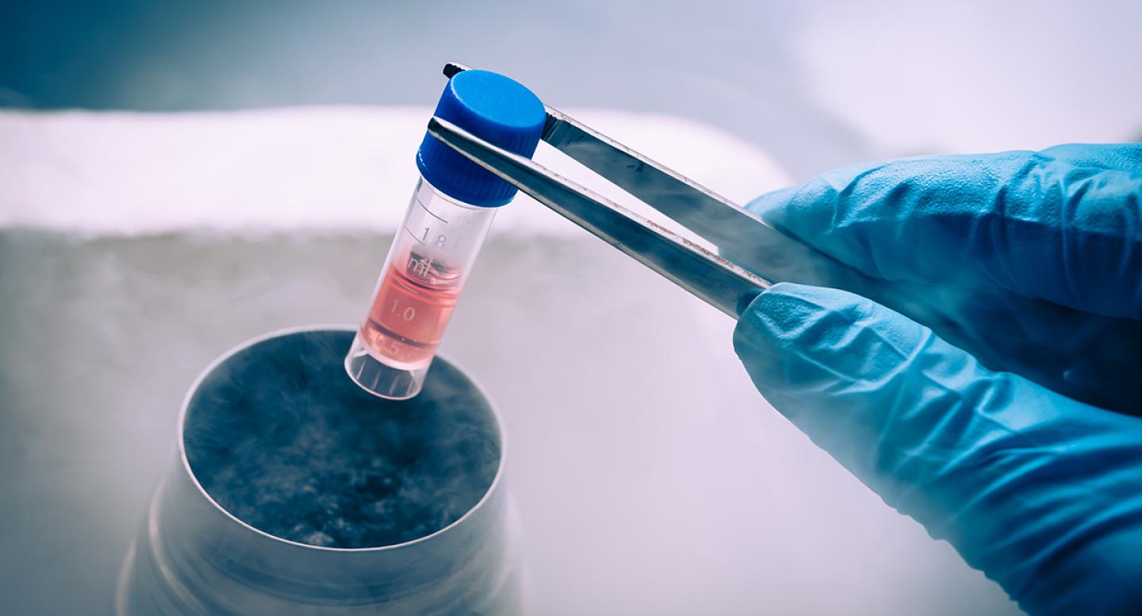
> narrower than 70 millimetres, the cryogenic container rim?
Yes
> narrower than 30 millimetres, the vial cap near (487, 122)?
Yes
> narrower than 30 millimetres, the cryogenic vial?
Yes
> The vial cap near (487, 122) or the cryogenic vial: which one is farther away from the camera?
The cryogenic vial
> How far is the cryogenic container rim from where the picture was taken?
Approx. 128 millimetres
